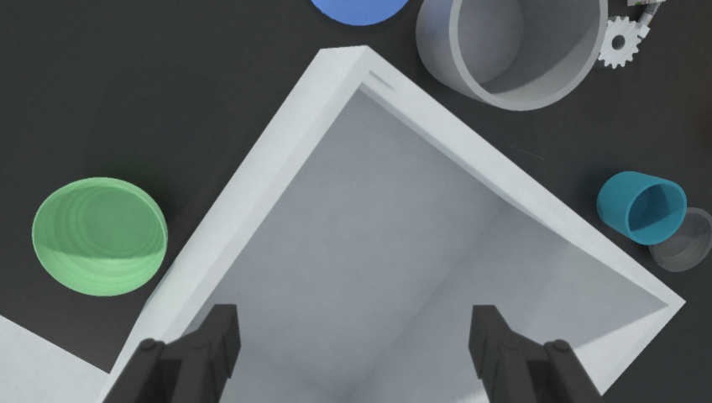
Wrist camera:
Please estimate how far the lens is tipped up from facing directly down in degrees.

19

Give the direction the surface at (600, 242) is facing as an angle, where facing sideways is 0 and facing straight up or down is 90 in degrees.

90

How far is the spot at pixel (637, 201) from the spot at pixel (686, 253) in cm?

7.6

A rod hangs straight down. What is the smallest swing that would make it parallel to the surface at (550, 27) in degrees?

5

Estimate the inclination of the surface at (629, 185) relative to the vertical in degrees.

2

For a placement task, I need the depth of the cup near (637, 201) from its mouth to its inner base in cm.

3.5

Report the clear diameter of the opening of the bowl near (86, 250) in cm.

7.9

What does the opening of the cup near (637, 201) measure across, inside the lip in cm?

4.9

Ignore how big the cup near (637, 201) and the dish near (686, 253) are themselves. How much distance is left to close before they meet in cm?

0.8

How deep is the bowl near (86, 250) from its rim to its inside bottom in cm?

3.8

